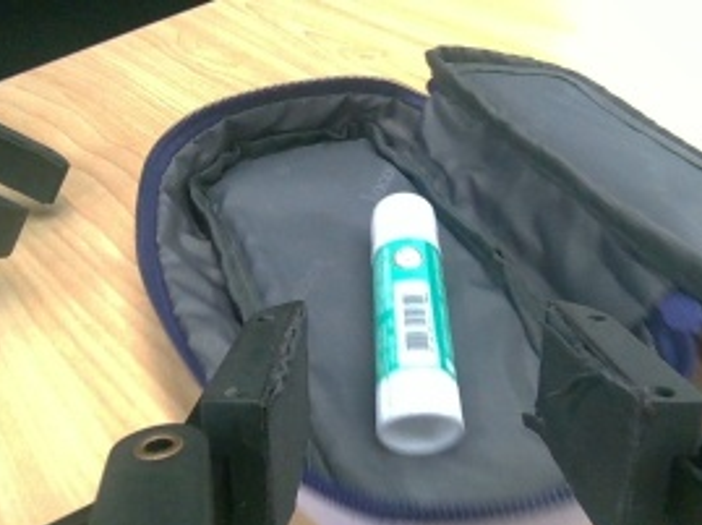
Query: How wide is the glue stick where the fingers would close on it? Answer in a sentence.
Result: I'd put it at 2.3 centimeters.
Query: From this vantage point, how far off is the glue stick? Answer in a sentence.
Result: The camera is 17.8 centimeters from the glue stick.
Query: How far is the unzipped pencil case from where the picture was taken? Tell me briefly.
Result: About 24.8 centimeters from the camera.
